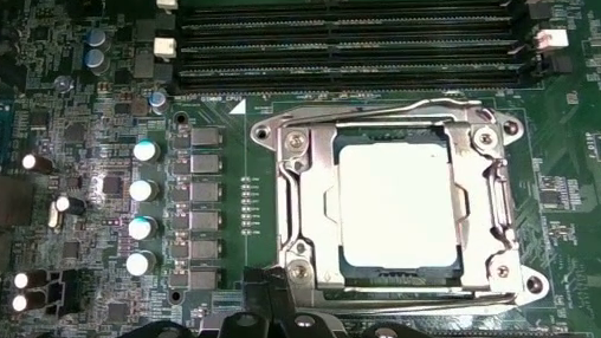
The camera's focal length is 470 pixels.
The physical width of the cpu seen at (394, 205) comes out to four centimetres.
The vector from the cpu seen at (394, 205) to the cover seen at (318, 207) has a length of three centimetres.
